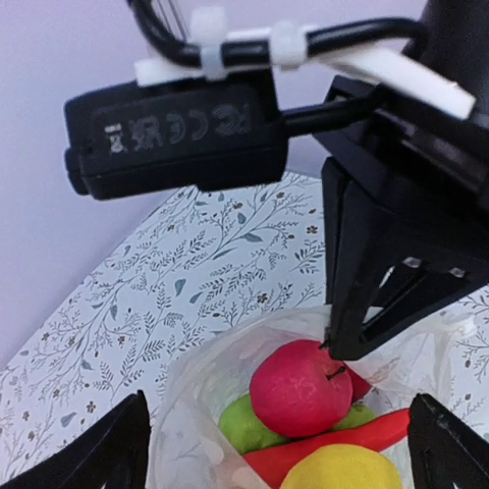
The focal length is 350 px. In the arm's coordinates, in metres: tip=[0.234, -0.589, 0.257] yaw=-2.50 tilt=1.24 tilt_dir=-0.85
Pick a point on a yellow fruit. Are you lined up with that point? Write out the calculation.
Yellow fruit: pixel (347, 470)
Where the gripper would land if lowered vertically: (323, 462)
Offset right in the picture ≈ 0.014 m
Offset up in the picture ≈ -0.007 m
Picture right, in the arm's axes = (cos(yaw), sin(yaw)) = (cos(-2.50), sin(-2.50)) = (-0.801, -0.598)
Picture up, in the arm's axes = (-sin(yaw), cos(yaw)) = (0.598, -0.801)
Move = offset right · picture right + offset up · picture up = 0.014 · (-0.801, -0.598) + (-0.007) · (0.598, -0.801) = (-0.015, -0.003) m
Goal = tip + move = (0.234, -0.589) + (-0.015, -0.003) = (0.219, -0.592) m
Distance to move = √((-0.015)² + (-0.003)²) = 0.015 m
Lined up (within 0.02 m)? 0.015 < 0.02, so yes
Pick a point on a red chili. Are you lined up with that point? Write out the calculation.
Red chili: pixel (275, 462)
Where the gripper would land if lowered vertically: (323, 462)
Offset right in the picture ≈ -0.038 m
Offset up in the picture ≈ 0.009 m
Picture right, in the arm's axes = (cos(yaw), sin(yaw)) = (cos(-2.50), sin(-2.50)) = (-0.801, -0.598)
Picture up, in the arm's axes = (-sin(yaw), cos(yaw)) = (0.598, -0.801)
Move = offset right · picture right + offset up · picture up = -0.038 · (-0.801, -0.598) + 0.009 · (0.598, -0.801) = (0.036, 0.016) m
Goal = tip + move = (0.234, -0.589) + (0.036, 0.016) = (0.270, -0.573) m
Distance to move = √(0.036² + 0.016²) = 0.039 m
Lined up (within 0.02 m)? 0.039 ≥ 0.02, so no
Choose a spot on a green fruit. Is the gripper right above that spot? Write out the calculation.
Green fruit: pixel (240, 428)
Where the gripper would land if lowered vertically: (323, 462)
Offset right in the picture ≈ -0.074 m
Offset up in the picture ≈ 0.041 m
Picture right, in the arm's axes = (cos(yaw), sin(yaw)) = (cos(-2.50), sin(-2.50)) = (-0.801, -0.598)
Picture up, in the arm's axes = (-sin(yaw), cos(yaw)) = (0.598, -0.801)
Move = offset right · picture right + offset up · picture up = -0.074 · (-0.801, -0.598) + 0.041 · (0.598, -0.801) = (0.084, 0.011) m
Goal = tip + move = (0.234, -0.589) + (0.084, 0.011) = (0.318, -0.578) m
Distance to move = √(0.084² + 0.011²) = 0.085 m
Lined up (within 0.02 m)? 0.085 ≥ 0.02, so no
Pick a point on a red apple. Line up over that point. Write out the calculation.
Red apple: pixel (300, 386)
Where the gripper would land if lowered vertically: (323, 462)
Offset right in the picture ≈ -0.014 m
Offset up in the picture ≈ 0.054 m
Picture right, in the arm's axes = (cos(yaw), sin(yaw)) = (cos(-2.50), sin(-2.50)) = (-0.801, -0.598)
Picture up, in the arm's axes = (-sin(yaw), cos(yaw)) = (0.598, -0.801)
Move = offset right · picture right + offset up · picture up = -0.014 · (-0.801, -0.598) + 0.054 · (0.598, -0.801) = (0.044, -0.035) m
Goal = tip + move = (0.234, -0.589) + (0.044, -0.035) = (0.278, -0.624) m
Distance to move = √(0.044² + (-0.035)²) = 0.056 m
Lined up before the move (within 0.02 m)? 0.056 ≥ 0.02, so no
